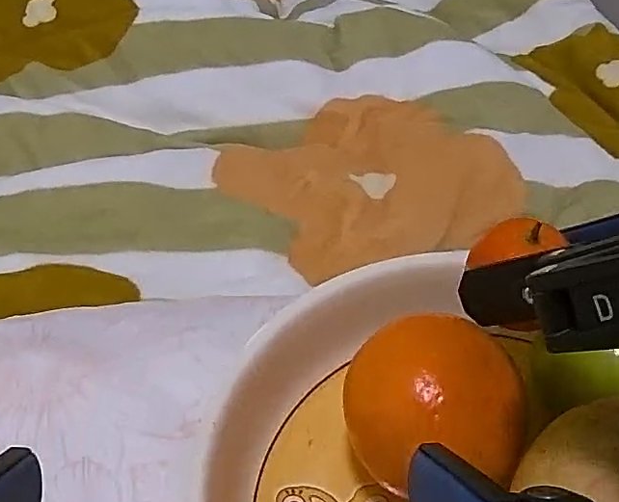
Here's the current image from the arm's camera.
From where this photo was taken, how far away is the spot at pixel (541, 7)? Roughly 89.9 centimetres.
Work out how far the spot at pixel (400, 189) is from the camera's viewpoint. Roughly 63.5 centimetres.
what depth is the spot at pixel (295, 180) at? Roughly 64.2 centimetres.
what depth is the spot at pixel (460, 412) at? Roughly 20.4 centimetres.
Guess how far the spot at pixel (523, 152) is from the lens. Roughly 67.3 centimetres.
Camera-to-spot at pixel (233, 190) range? Roughly 62.2 centimetres.
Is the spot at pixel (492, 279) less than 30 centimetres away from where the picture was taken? Yes.
